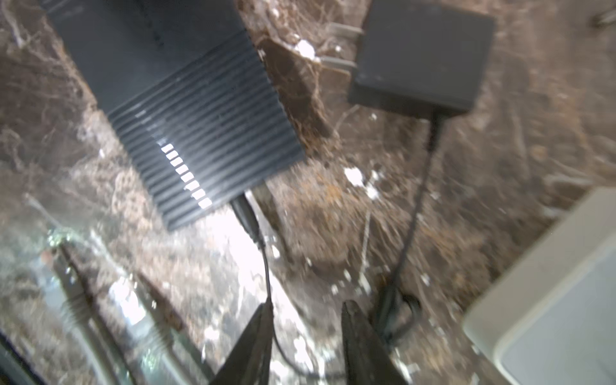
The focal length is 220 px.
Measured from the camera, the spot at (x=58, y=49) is 4.2 inches away.
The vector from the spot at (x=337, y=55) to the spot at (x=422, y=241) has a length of 4.0 inches.
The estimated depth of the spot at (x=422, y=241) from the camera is 4.6 inches.
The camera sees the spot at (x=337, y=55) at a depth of 4.2 inches.
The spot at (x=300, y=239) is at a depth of 4.6 inches.
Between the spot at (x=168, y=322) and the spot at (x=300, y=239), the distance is 3.5 inches.
